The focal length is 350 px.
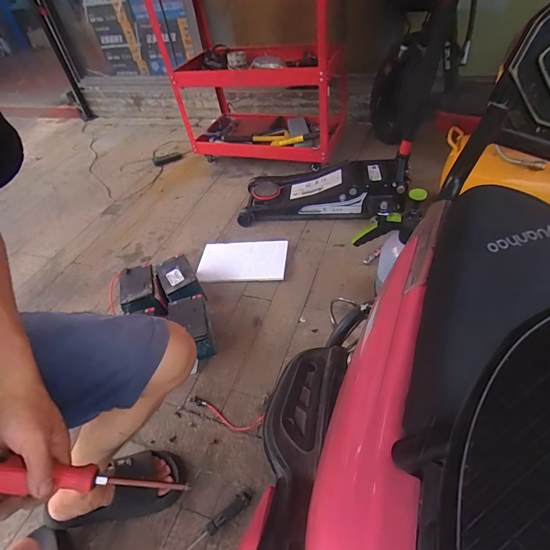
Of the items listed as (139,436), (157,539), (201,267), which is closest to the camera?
(157,539)

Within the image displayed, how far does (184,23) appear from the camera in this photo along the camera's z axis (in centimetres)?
164.6

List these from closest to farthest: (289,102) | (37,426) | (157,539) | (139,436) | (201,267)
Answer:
(37,426)
(157,539)
(139,436)
(201,267)
(289,102)

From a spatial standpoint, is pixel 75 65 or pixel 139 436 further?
pixel 75 65

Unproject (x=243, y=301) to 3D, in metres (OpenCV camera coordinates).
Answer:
(-0.094, 0.081, 1.050)

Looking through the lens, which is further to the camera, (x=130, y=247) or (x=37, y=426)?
(x=130, y=247)

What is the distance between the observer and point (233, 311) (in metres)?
1.026

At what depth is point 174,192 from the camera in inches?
58.20

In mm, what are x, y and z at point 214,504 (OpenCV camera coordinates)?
(-121, 458, 696)

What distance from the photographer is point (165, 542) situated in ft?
2.154

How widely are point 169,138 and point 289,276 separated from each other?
1292 mm

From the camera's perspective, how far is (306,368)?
536mm

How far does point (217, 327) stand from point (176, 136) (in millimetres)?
1343

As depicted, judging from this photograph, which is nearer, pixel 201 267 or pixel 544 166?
pixel 544 166

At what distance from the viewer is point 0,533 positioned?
69.6 centimetres

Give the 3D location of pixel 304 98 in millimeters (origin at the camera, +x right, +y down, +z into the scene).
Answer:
(157, -930, 1844)

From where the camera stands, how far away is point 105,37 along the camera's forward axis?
1.861 metres

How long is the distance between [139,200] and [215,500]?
117.9 centimetres

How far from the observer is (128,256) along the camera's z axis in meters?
1.247

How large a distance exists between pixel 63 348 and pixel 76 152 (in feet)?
5.695

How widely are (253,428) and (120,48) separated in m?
2.064

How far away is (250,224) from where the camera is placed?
1299 millimetres

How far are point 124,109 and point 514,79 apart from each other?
2.175m
